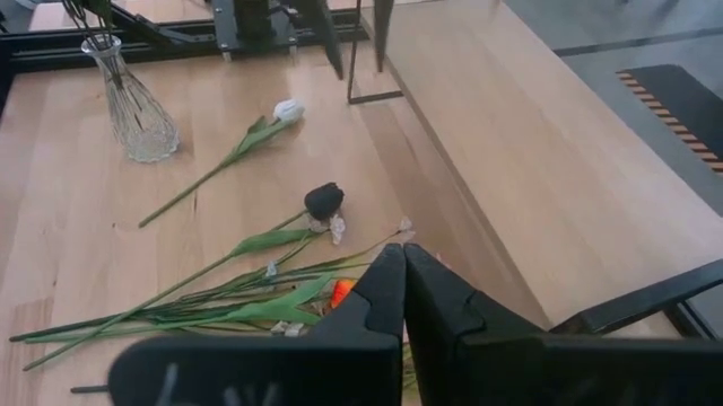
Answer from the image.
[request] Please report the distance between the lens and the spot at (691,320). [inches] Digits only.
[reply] 15.6
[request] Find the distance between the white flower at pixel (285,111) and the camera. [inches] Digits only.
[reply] 19.5
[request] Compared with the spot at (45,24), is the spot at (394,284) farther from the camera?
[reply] no
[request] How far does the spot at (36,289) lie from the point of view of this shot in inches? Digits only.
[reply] 14.2
